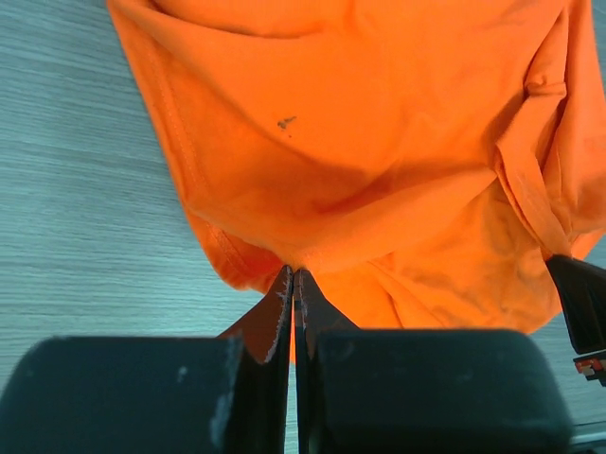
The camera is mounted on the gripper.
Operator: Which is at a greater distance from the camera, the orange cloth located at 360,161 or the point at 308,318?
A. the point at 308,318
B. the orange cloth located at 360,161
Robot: B
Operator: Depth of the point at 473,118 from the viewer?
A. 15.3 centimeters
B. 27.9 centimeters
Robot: B
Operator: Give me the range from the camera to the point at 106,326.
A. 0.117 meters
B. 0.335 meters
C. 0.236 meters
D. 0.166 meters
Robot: C
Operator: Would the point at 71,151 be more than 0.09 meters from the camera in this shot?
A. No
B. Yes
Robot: B
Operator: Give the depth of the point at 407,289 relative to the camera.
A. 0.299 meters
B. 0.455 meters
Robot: A
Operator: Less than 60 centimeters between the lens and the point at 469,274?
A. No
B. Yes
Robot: B
